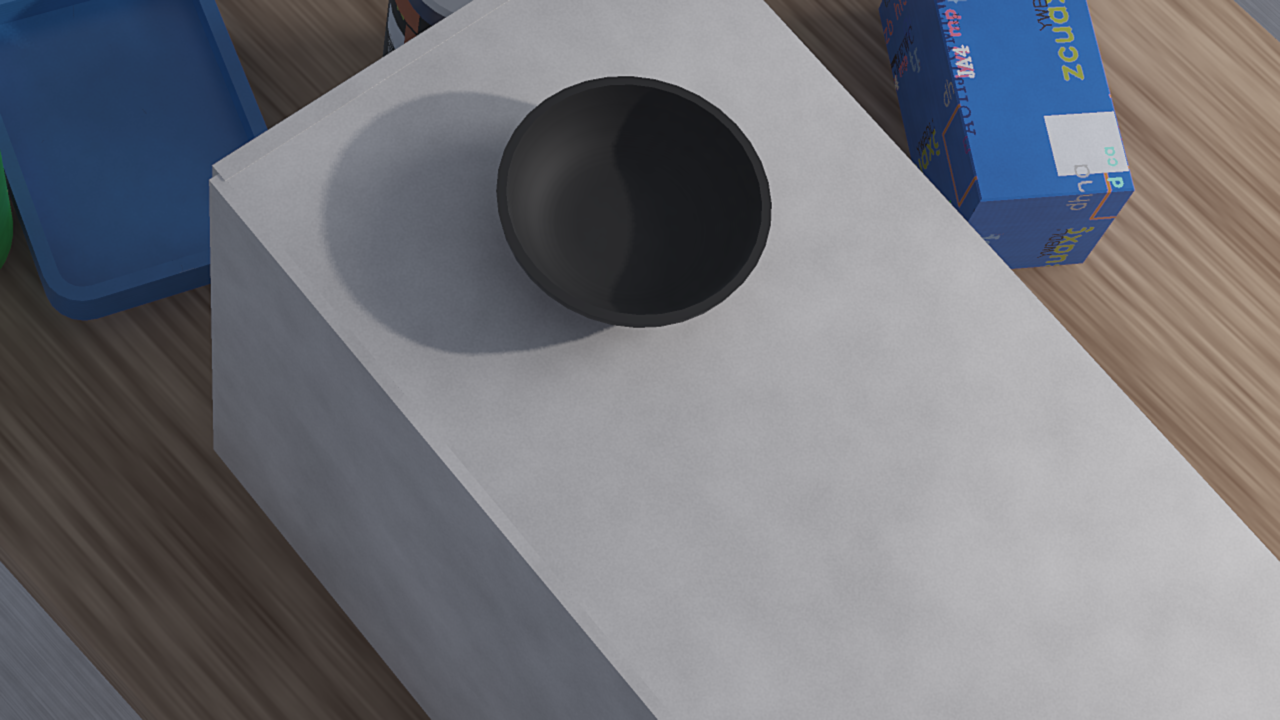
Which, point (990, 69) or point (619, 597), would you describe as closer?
point (619, 597)

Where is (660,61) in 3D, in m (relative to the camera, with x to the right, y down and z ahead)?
(0.006, -0.094, 0.786)

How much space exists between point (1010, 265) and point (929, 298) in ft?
0.870

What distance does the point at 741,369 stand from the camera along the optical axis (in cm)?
74.8

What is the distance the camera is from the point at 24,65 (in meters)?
0.995

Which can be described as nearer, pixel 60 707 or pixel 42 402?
pixel 42 402

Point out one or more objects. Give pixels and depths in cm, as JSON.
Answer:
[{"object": "bowl", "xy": [633, 201], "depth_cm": 76.0}]

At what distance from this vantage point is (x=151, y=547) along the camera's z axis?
0.927m

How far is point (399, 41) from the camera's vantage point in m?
0.948

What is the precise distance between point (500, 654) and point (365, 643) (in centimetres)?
14.5

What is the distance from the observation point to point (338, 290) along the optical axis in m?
0.739

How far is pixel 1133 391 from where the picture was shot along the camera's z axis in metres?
1.014

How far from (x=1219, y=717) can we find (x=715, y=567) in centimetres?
15.3

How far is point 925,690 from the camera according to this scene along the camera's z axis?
0.716m

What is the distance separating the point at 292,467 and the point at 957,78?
30.8cm

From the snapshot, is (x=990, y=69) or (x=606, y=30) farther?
(x=990, y=69)

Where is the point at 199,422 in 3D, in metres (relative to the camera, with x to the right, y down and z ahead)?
(-0.167, 0.024, 0.949)

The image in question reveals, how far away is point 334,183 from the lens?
75.2 cm
